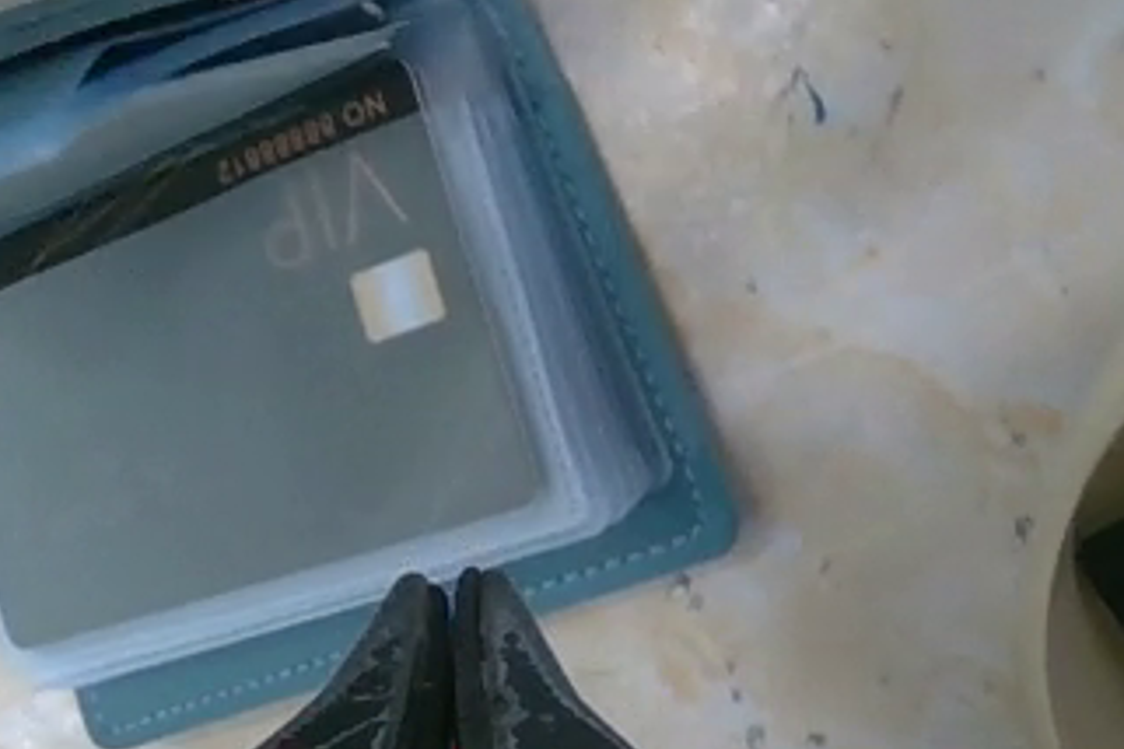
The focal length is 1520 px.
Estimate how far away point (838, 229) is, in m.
0.172
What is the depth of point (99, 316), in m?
0.181
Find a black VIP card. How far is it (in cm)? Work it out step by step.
Location: (229, 414)
Opposite edges: (147, 164), (284, 576)
Span in pixels = √((284 - 147)² + (576 - 164)²) = 434 px
Physical span ≈ 5.1 cm
Depth = focal length × physical span / span in pixels = 1520 × 5.1 / 434 = 17.9 cm
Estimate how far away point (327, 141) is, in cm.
17.0
